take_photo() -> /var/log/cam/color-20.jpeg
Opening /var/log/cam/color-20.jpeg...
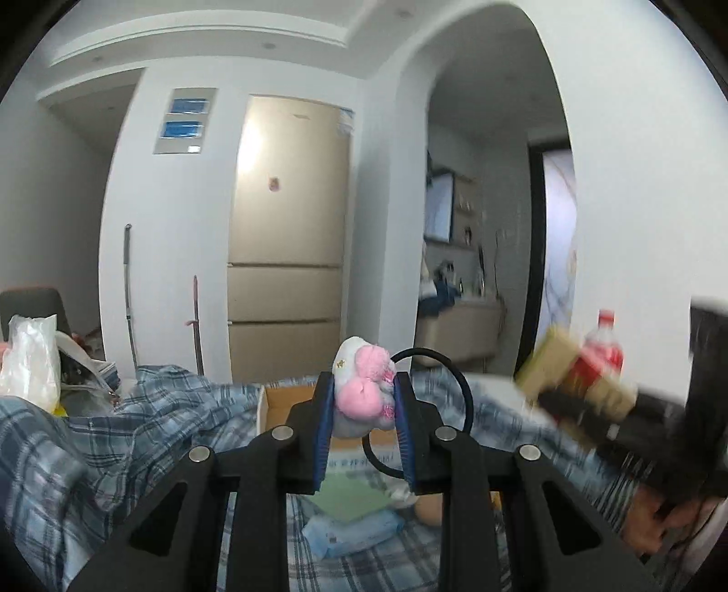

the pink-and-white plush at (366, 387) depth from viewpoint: 0.11 metres
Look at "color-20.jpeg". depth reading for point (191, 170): 1.31 metres
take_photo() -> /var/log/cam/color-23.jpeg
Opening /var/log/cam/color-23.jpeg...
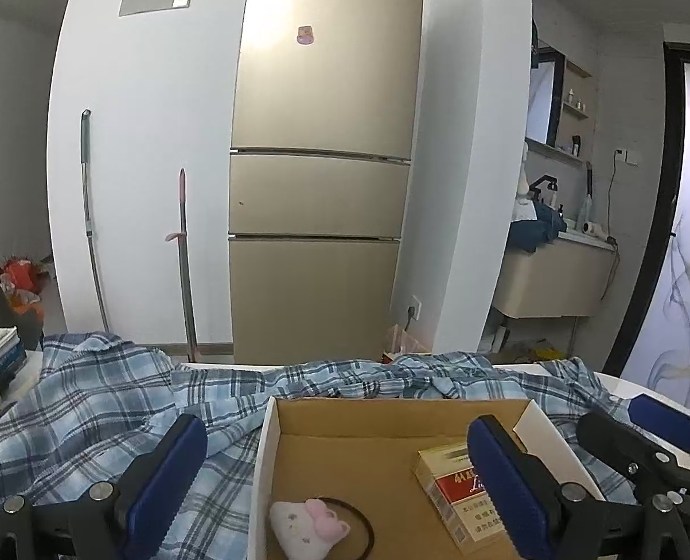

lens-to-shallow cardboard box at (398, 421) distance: 0.28 metres
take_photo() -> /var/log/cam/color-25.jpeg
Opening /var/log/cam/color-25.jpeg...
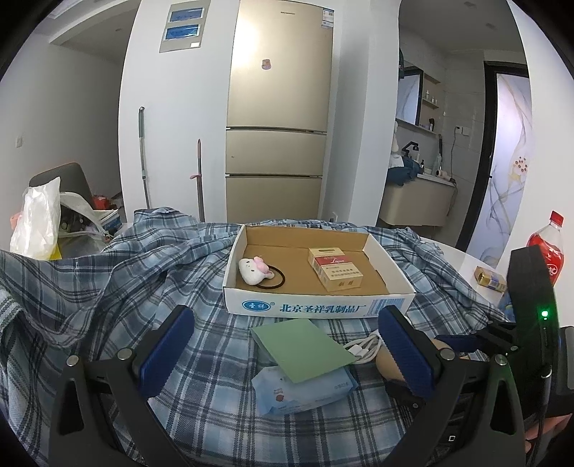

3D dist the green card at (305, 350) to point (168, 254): 0.26 metres
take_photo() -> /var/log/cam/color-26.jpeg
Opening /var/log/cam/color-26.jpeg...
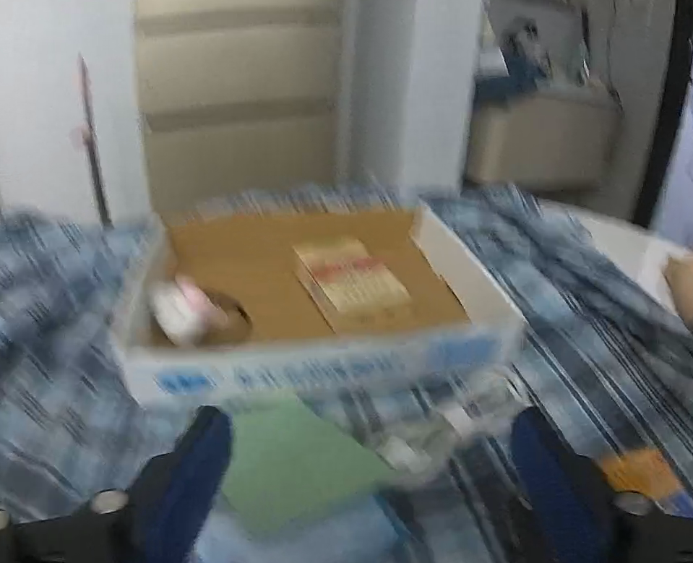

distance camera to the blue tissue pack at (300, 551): 0.15 metres
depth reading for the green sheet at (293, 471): 0.18 metres
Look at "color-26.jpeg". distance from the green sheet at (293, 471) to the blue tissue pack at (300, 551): 0.04 metres
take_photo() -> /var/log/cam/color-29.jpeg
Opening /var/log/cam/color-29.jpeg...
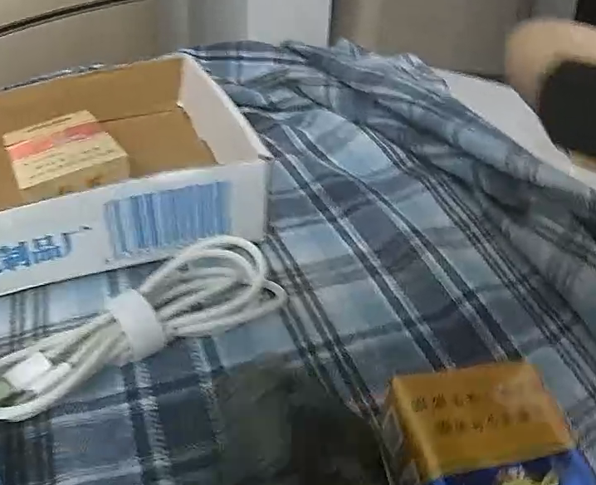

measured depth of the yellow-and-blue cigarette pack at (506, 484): 0.11 metres
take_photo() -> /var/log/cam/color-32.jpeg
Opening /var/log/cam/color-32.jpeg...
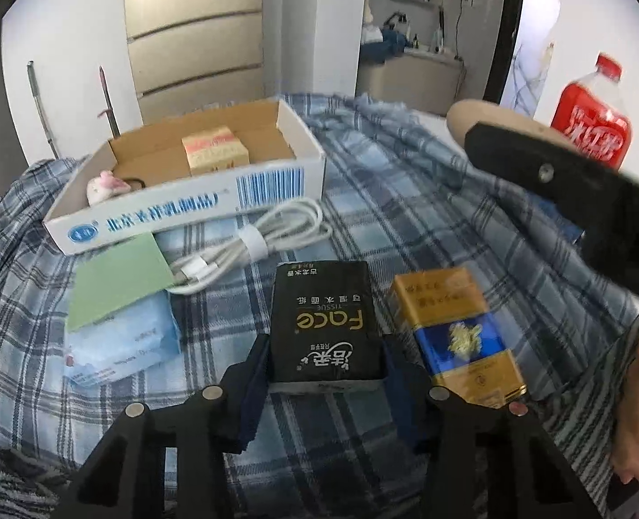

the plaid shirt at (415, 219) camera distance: 0.20 metres
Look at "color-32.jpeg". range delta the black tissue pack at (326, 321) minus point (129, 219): -0.06 metres
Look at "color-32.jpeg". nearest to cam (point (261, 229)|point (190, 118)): point (261, 229)
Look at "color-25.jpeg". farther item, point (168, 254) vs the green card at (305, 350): point (168, 254)
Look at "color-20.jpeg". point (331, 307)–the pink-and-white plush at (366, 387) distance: 1.20 metres
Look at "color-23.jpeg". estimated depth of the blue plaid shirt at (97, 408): 0.23 metres
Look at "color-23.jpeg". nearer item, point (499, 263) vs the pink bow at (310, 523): the pink bow at (310, 523)
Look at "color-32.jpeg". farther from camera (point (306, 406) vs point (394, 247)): point (394, 247)
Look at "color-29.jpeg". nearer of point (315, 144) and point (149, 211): point (149, 211)
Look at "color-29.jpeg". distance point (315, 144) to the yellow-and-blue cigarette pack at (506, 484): 0.23 metres
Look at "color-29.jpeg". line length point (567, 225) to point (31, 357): 0.22 metres
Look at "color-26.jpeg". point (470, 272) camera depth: 0.32 metres
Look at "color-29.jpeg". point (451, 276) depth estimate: 0.20 metres
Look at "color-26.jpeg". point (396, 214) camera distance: 0.40 metres
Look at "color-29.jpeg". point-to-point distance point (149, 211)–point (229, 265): 0.04 metres
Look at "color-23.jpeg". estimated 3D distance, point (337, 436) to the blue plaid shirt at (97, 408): 0.21 metres
